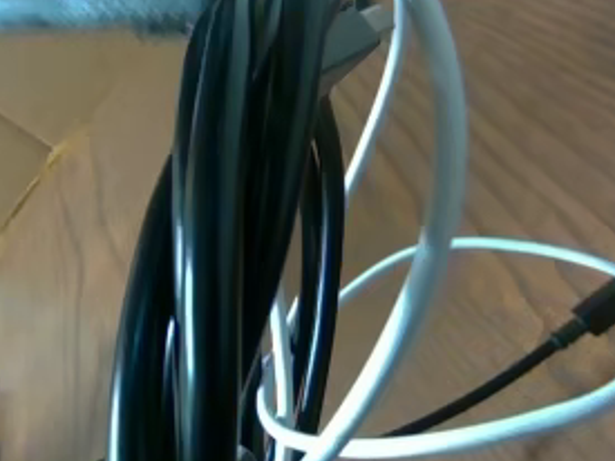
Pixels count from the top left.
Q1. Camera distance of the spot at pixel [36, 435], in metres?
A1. Its depth is about 0.543 m.

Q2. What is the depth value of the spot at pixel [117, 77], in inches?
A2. I'd say 37.0 in.

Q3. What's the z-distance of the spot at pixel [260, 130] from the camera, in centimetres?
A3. Roughly 9.4 cm.

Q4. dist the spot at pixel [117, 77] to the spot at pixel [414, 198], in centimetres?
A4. Estimated: 66.8 cm.

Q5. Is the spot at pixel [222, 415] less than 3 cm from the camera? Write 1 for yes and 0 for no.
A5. 0

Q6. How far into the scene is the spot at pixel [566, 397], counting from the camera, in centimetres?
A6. About 26.2 cm.

